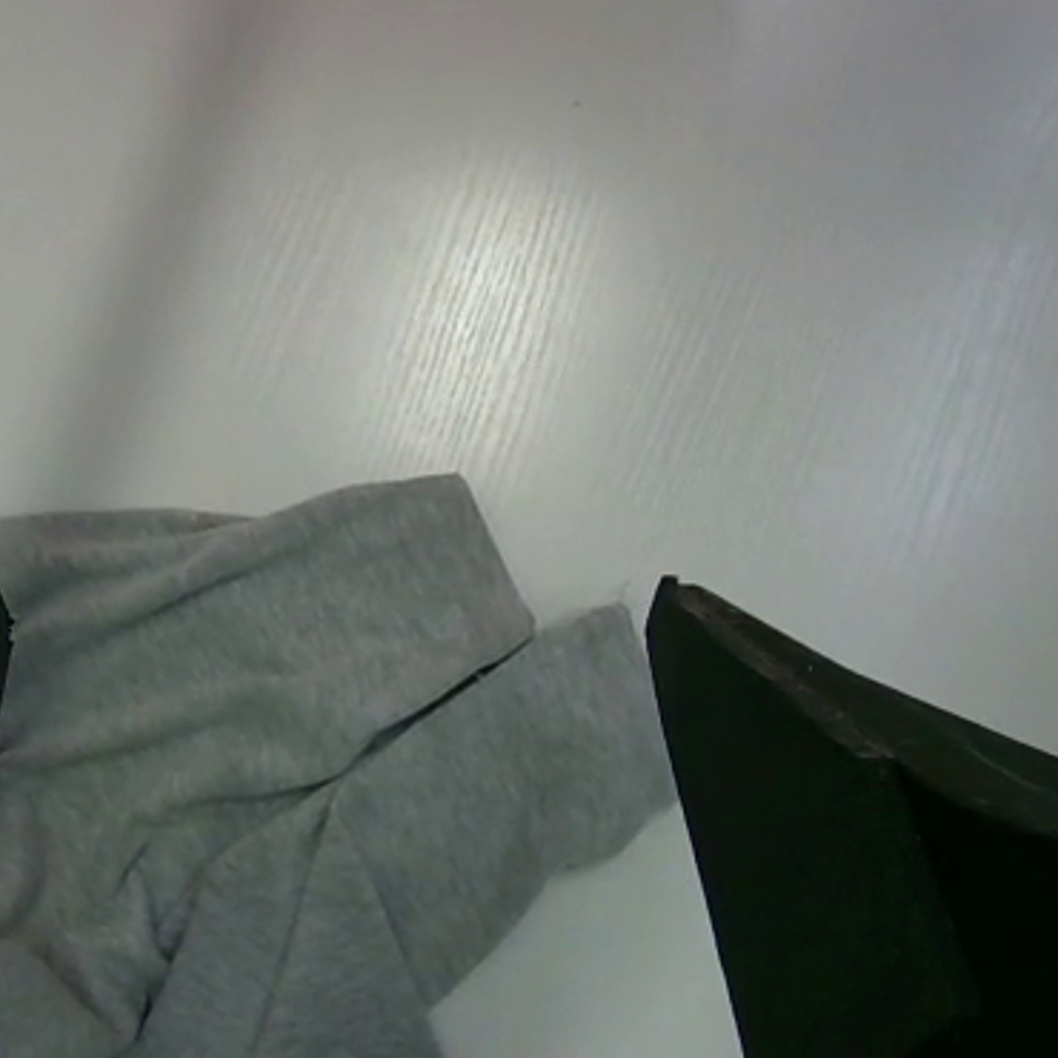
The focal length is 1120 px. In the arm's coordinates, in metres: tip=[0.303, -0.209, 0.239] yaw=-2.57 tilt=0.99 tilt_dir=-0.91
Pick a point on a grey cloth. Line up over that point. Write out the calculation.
Grey cloth: at (295, 762)
Spot straight below the gripper: (439, 599)
Offset right in the picture ≈ -0.047 m
Offset up in the picture ≈ -0.053 m
Picture right, in the arm's axes = (cos(yaw), sin(yaw)) = (cos(-2.57), sin(-2.57)) = (-0.841, -0.541)
Picture up, in the arm's axes = (-sin(yaw), cos(yaw)) = (0.541, -0.841)
Move = offset right · picture right + offset up · picture up = -0.047 · (-0.841, -0.541) + (-0.053) · (0.541, -0.841) = (0.011, 0.070) m
Target = tip + move = (0.303, -0.209) + (0.011, 0.070) = (0.314, -0.139) m
Distance to move = √(0.011² + 0.070²) = 0.071 m
Lined up already (within 0.02 m)? 0.071 ≥ 0.02, so no
